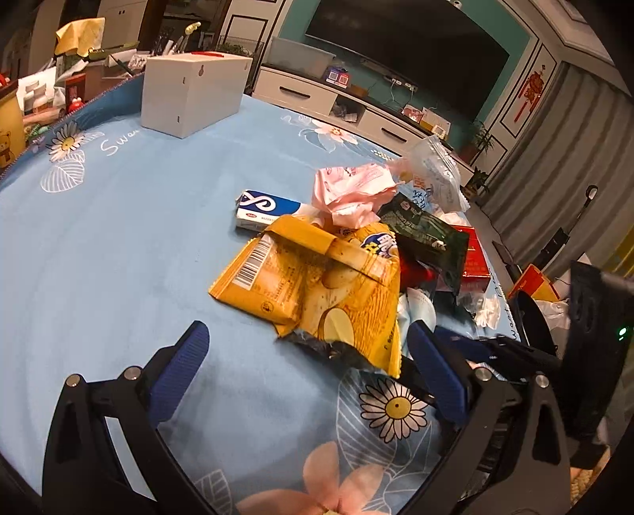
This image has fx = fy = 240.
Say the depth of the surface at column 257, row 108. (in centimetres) Its depth is about 45 centimetres.
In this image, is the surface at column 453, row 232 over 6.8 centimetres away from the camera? Yes
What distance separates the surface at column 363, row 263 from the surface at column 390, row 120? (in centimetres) It comes to 191 centimetres.
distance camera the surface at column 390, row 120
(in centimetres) It's roughly 160 centimetres from the lens.
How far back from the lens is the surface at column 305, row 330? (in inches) Roughly 5 inches.
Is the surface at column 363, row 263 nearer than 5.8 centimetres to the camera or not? No
